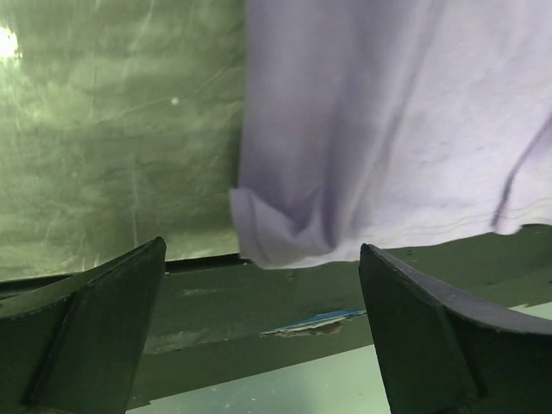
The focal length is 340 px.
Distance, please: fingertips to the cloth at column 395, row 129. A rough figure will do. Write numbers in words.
eight centimetres
